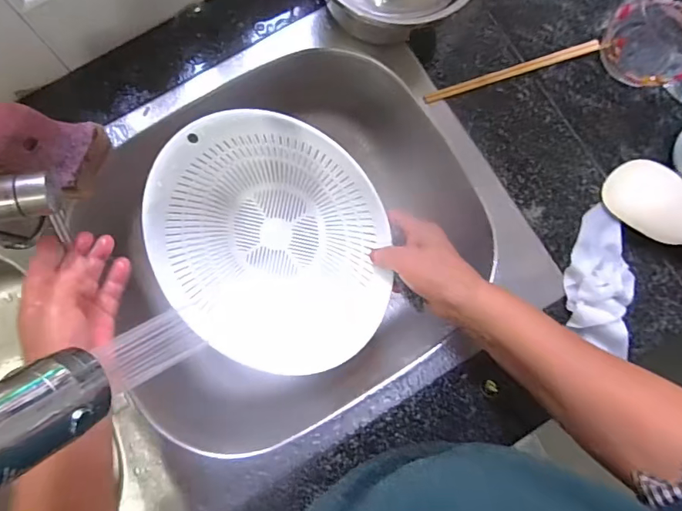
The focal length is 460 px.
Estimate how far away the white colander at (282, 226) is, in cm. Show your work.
Endpoints: (269, 111), (269, 374)
True span ~ 29.3 cm
Span in the image = 374 - 111 = 263 px
Depth = focal length * true span / span in the image = 460 * 29.3 / 263 = 51.2 cm
